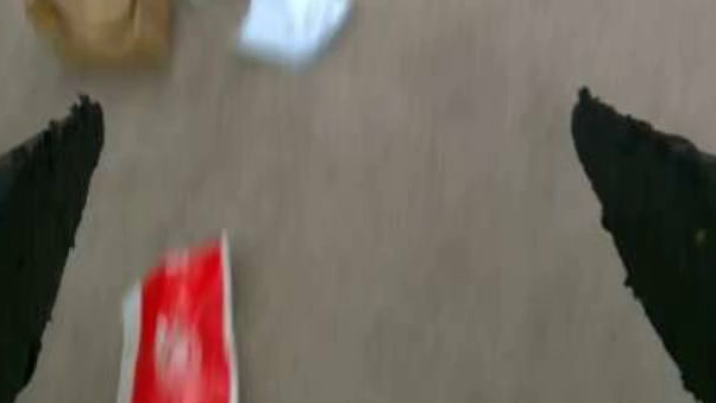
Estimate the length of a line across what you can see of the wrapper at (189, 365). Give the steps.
Actual span ≈ 9.5 cm
Opposite edges: (122, 367), (235, 364)
Span in pixels = sqrt((235 - 122)^2 + (367 - 364)^2) = 113 px
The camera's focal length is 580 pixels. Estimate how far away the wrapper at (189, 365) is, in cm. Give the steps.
Distance = focal length * actual span / span in pixels = 580 * 9.5 / 113 = 48.8 cm
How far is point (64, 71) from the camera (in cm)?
71.2
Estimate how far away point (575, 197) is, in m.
0.503
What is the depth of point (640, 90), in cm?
52.8
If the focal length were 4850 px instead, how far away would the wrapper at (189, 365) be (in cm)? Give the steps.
Distance = focal length * actual span / span in pixels = 4850 * 9.5 / 113 = 407.7 cm
